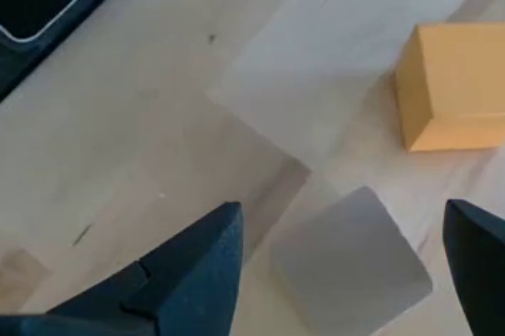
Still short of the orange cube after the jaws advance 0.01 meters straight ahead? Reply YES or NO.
YES.
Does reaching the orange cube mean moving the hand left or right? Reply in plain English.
Relative to the gripper, the orange cube is on the right.
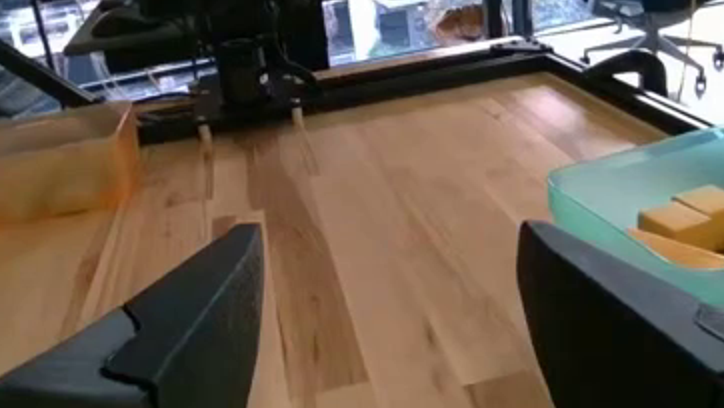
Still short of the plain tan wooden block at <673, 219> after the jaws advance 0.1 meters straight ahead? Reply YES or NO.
YES.
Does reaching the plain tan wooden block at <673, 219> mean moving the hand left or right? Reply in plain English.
Relative to the gripper, the plain tan wooden block at <673, 219> is on the right.
